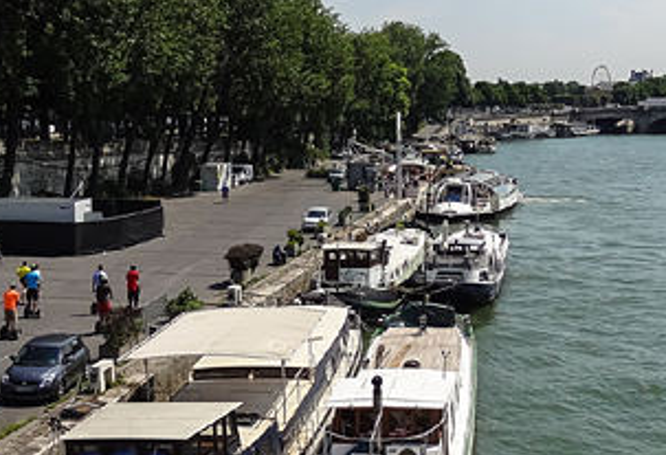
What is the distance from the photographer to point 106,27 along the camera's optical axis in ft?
148

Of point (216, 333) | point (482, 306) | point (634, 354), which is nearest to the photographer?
point (216, 333)

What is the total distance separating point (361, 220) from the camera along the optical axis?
5224 cm

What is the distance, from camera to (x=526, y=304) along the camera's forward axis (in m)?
38.8

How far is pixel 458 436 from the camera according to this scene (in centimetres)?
1973

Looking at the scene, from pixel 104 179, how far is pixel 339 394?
47.0 meters

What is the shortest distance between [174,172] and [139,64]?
67.4ft

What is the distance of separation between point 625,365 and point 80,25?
27.3m

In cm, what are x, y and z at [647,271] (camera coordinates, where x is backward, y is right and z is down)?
(-4446, 1390, 195)

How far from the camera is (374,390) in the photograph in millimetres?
18300

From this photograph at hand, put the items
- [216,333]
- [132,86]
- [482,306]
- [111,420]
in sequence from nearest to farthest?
[111,420] → [216,333] → [482,306] → [132,86]

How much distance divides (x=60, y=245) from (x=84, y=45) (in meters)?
9.55

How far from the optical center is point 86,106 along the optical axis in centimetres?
4860

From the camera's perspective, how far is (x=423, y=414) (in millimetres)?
18711

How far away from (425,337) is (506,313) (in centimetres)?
1241

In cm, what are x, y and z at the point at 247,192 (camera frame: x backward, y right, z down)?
(-6833, -563, -235)

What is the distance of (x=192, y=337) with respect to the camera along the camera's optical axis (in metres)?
21.3

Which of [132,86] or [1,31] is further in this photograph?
[132,86]

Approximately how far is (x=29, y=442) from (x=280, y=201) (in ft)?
146

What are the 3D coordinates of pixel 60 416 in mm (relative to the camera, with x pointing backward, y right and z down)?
(-20344, -5271, 3667)

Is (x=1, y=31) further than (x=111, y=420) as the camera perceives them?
Yes

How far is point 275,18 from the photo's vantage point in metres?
68.8

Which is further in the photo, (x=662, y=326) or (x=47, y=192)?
(x=47, y=192)
